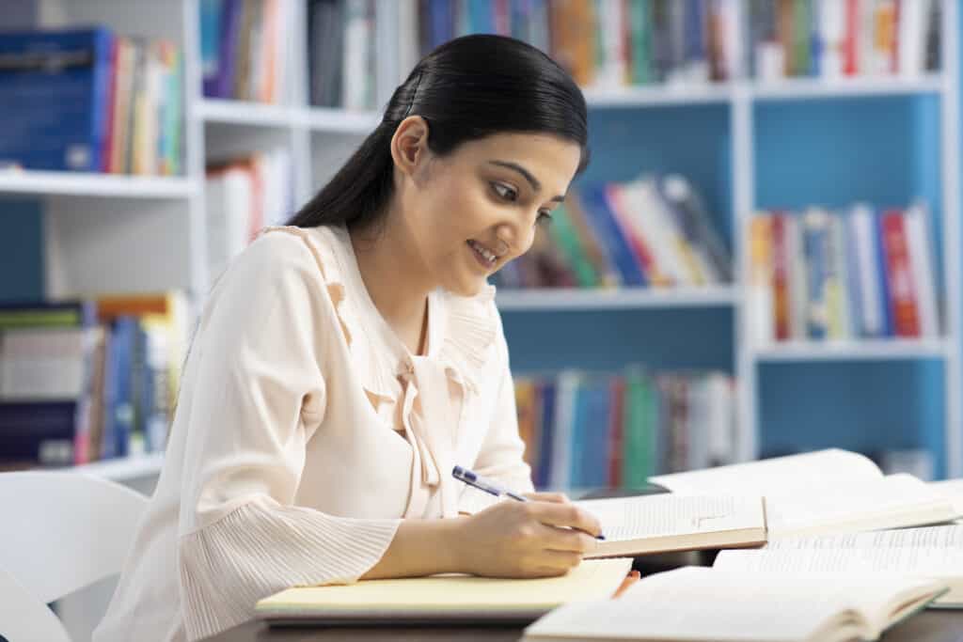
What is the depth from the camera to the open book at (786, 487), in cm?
318.0
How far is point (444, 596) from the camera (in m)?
2.207
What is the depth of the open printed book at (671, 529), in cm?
276.7
